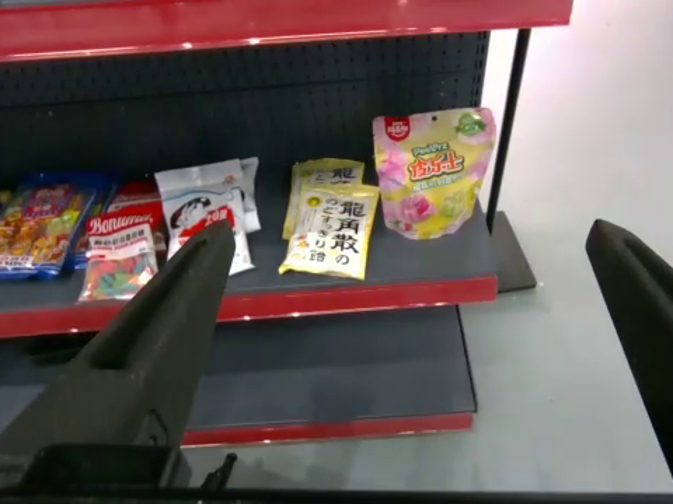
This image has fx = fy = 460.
Q: which is deeper the snack pouches at (332,210) or the surface at (454,332)
A: the surface at (454,332)
Q: Which one's nearer, the surface at (338,80) or the surface at (638,65)?
A: the surface at (338,80)
Q: Next: depth of the surface at (669,158) minus depth of the surface at (467,217).
A: 30.2 inches
Q: Please tell me the depth of the surface at (370,76) as seen from the camera.
A: 30.3 inches
